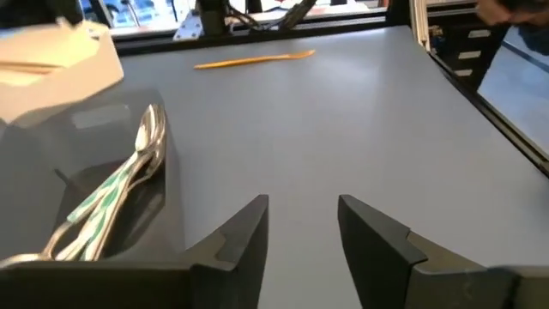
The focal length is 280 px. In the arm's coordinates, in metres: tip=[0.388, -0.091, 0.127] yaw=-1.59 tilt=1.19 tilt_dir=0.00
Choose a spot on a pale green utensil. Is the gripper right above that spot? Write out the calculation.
Pale green utensil: at (101, 190)
Where the gripper would land: below the picture
Offset right in the picture ≈ -0.175 m
Offset up in the picture ≈ 0.097 m
Picture right, in the arm's axes = (cos(yaw), sin(yaw)) = (cos(-1.59), sin(-1.59)) = (-0.019, -1.000)
Picture up, in the arm's axes = (-sin(yaw), cos(yaw)) = (1.000, -0.019)
Move = offset right · picture right + offset up · picture up = -0.175 · (-0.019, -1.000) + 0.097 · (1.000, -0.019) = (0.100, 0.173) m
New position = tip + move = (0.388, -0.091) + (0.100, 0.173) = (0.488, 0.082) m
Distance to move = √(0.100² + 0.173²) = 0.200 m
Lined up (within 0.02 m)? 0.200 ≥ 0.02, so no
